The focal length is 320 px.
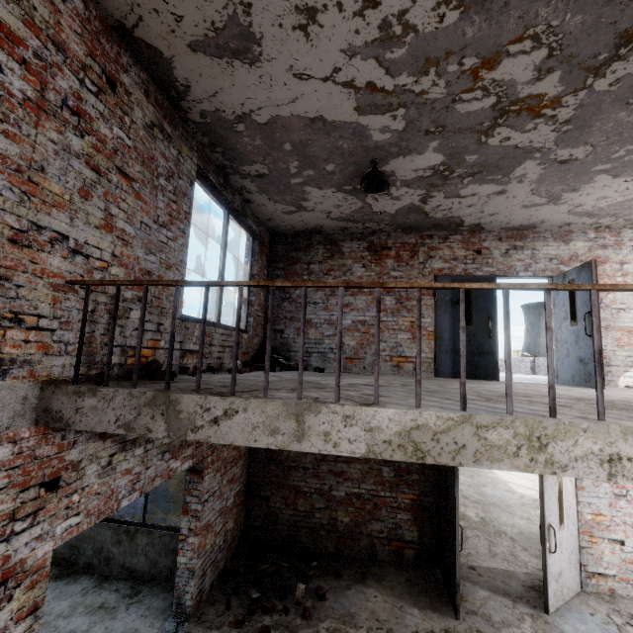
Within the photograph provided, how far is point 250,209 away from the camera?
6.39 m

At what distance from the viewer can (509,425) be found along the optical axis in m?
1.84

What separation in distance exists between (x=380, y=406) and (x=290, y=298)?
5.51m

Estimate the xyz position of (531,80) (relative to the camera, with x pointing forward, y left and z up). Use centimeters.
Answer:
(324, -220, 241)

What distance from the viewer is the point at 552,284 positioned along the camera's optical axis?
6.45 ft

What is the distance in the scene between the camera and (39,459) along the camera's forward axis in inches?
93.2

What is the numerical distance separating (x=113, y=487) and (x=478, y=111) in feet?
18.4

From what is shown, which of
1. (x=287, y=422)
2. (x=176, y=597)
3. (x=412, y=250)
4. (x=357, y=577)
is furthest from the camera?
(x=412, y=250)

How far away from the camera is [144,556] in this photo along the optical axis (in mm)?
5293

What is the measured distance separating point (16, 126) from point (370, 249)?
19.8ft

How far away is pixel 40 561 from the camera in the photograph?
2393mm

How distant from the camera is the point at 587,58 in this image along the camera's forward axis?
9.80 ft

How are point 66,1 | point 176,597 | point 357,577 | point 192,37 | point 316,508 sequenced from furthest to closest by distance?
point 316,508
point 357,577
point 176,597
point 192,37
point 66,1

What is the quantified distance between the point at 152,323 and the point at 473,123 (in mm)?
4484

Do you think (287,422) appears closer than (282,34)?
Yes

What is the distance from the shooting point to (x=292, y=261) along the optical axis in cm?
748

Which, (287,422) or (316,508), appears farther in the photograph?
(316,508)

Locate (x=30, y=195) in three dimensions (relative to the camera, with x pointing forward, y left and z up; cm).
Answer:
(226, 204, 86)

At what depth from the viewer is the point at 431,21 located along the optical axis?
272 centimetres

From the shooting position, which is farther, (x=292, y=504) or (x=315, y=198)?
(x=292, y=504)

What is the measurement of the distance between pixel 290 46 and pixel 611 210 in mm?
6288

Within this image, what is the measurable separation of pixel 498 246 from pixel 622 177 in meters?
2.22

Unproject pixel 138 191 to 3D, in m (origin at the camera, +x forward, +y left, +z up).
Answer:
(3.31, 1.86, 1.31)
